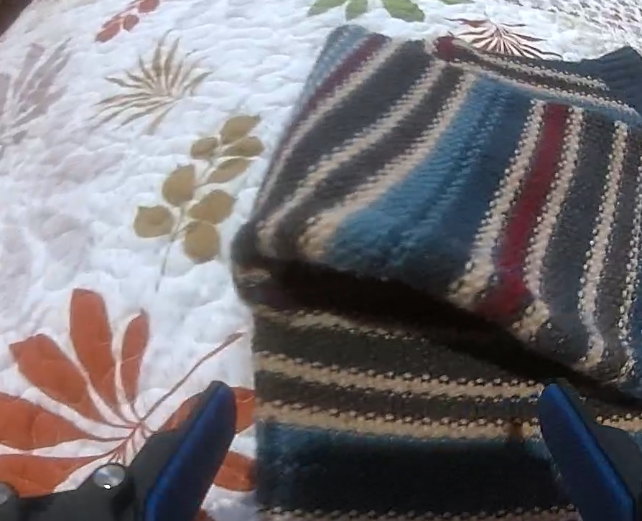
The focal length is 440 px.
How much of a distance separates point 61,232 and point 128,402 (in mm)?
114

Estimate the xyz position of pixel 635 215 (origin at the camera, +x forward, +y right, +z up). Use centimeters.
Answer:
(17.4, 15.1, 2.2)

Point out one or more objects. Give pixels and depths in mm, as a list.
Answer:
- striped knit sweater (568, 222): 172 mm
- quilted bedspread (51, 179): 250 mm

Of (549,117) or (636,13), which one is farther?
(636,13)

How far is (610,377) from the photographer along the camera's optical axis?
14.4cm

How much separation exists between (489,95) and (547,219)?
86 mm

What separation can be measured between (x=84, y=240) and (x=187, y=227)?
0.212 ft

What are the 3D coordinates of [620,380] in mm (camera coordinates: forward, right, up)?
(142, 118, -49)

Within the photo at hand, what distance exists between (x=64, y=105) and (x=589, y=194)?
0.357 metres

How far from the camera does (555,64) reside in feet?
0.799

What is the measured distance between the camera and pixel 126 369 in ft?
0.597

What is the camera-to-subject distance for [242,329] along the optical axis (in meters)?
0.189

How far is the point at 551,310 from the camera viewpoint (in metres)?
0.150

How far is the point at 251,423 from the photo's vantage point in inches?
6.68

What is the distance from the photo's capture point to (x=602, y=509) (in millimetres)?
66

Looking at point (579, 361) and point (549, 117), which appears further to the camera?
point (549, 117)

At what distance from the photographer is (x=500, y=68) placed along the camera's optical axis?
24.2 centimetres

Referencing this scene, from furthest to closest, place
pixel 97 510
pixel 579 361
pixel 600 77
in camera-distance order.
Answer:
pixel 600 77 → pixel 579 361 → pixel 97 510
